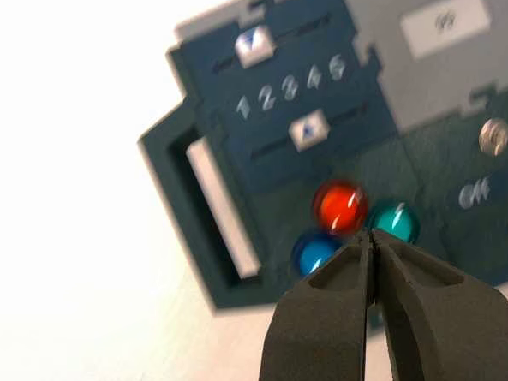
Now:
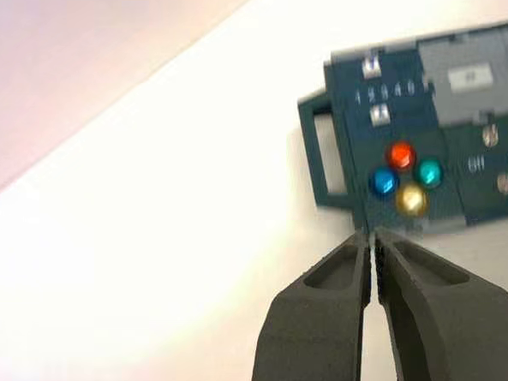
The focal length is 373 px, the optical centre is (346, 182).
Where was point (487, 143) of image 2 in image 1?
[490, 150]
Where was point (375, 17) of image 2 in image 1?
out of view
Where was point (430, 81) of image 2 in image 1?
[371, 48]
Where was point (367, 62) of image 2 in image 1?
[245, 31]
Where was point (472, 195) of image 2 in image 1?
[471, 250]
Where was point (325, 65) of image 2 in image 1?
[171, 54]
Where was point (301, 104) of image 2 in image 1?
[145, 139]
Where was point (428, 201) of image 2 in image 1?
hidden
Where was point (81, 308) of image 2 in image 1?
out of view
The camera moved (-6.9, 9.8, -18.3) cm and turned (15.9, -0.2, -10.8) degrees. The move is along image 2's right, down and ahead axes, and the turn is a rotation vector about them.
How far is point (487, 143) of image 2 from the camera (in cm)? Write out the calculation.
Same point in image 1: (490, 150)
Lens distortion: small
With the camera's turn undone = (490, 150) rotated by (-15.9, 0.2, 10.8) degrees = (489, 283)
Shift in y = 283 − 143 = 140 px
Pixels from centre = 283 − 182 = 101 px
Depth = (focal length × move down − pixels from centre × move ahead) / shift = (373 × 9.8 − 101 × (-18.3)) / 140 = (3655.4 − (-1848.3)) / 140 = 5503.7 / 140 = 39.3 cm
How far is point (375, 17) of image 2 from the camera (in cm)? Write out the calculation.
Same point in image 1: out of view, so can't triangulate
Estimated depth ≈ 52.1 cm
